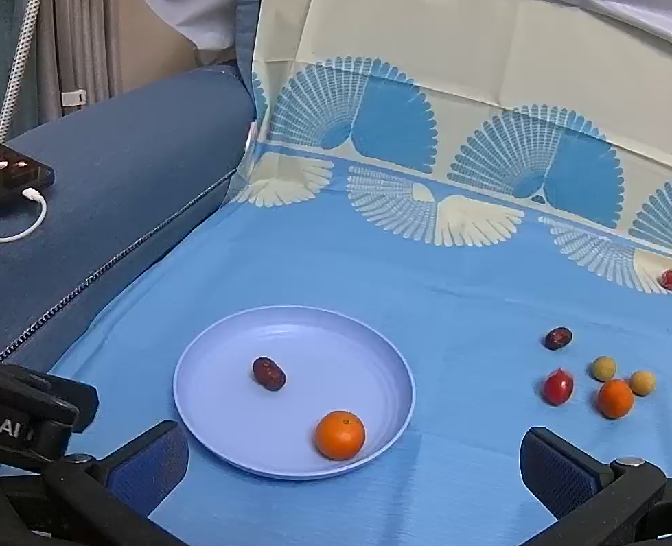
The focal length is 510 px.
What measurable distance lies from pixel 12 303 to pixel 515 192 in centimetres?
67.6

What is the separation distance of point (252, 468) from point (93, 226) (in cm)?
29.1

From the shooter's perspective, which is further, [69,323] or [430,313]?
[430,313]

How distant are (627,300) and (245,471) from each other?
50.7 centimetres

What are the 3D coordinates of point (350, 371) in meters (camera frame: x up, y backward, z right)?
(-0.087, -0.450, 0.013)

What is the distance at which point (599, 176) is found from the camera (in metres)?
0.697

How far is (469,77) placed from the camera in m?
0.704

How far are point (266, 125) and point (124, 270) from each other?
36.5 centimetres

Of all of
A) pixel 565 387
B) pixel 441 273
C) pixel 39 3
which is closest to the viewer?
pixel 565 387

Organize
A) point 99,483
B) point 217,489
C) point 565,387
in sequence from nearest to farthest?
point 99,483, point 217,489, point 565,387

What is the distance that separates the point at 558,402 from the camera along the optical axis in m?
0.427

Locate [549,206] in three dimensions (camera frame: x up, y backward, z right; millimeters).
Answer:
(106, -735, 325)

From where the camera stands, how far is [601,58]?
63.8cm

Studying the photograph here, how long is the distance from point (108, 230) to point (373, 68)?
0.459 m

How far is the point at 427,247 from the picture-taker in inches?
26.05

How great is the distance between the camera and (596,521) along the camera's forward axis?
0.065m

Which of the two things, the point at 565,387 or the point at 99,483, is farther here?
the point at 565,387

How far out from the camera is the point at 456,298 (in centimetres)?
57.0

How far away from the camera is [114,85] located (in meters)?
1.082

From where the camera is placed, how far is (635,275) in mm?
633

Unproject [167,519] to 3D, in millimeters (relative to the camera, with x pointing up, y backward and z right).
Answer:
(-168, -313, -118)

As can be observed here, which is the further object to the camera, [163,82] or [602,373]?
[163,82]

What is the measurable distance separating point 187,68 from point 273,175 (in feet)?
1.512
